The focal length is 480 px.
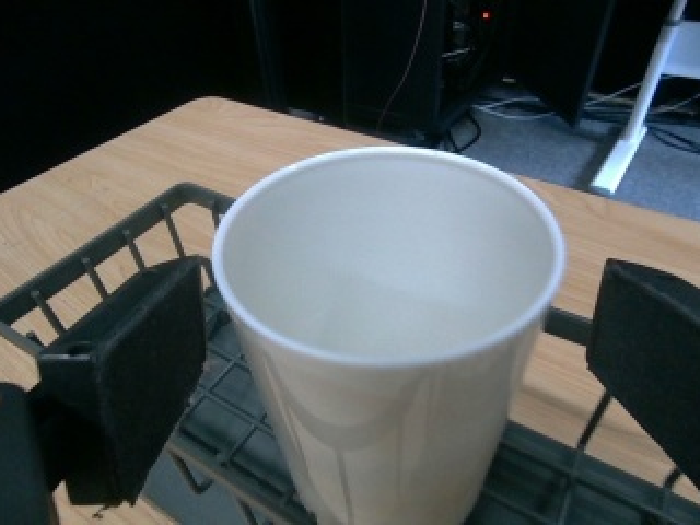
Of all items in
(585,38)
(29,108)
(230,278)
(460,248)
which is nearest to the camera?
(230,278)

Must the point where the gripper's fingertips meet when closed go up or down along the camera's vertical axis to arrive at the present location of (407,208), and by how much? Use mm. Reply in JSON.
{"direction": "up", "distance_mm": 24}

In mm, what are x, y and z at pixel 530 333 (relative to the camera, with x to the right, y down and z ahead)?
(33, 13, 87)

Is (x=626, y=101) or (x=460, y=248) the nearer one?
(x=460, y=248)

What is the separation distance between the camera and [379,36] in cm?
128.0

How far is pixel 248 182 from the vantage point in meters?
0.401

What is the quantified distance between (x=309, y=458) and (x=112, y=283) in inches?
9.96

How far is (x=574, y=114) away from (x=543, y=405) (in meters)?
1.447

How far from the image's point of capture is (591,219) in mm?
342

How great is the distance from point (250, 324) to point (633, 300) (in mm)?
68

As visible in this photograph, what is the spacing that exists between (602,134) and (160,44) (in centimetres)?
142.1

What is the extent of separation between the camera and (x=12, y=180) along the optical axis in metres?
0.875

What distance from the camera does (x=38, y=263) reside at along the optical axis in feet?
1.090

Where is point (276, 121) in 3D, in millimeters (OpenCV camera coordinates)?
(-75, -146, 490)

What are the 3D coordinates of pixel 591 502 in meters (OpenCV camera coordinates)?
(0.083, 0.082, 0.161)

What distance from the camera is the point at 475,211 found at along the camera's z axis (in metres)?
0.125

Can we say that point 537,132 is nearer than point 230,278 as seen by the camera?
No

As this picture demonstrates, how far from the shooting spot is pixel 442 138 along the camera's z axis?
1.642 m

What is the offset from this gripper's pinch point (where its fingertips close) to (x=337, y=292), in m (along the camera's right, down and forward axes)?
(-0.012, 0.001, 0.035)

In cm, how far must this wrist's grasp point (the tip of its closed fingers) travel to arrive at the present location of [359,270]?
3.5

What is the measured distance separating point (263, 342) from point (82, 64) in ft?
3.424

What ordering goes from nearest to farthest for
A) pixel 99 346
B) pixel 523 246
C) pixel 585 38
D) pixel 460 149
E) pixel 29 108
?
pixel 99 346
pixel 523 246
pixel 29 108
pixel 585 38
pixel 460 149

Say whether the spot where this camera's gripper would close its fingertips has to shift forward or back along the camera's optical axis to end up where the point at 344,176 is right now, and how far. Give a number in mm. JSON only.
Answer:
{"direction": "forward", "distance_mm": 19}

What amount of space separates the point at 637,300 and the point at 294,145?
1.304ft

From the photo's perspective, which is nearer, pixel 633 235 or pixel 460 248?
pixel 460 248

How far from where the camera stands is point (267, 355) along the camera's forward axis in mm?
87

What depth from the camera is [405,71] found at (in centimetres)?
133.9
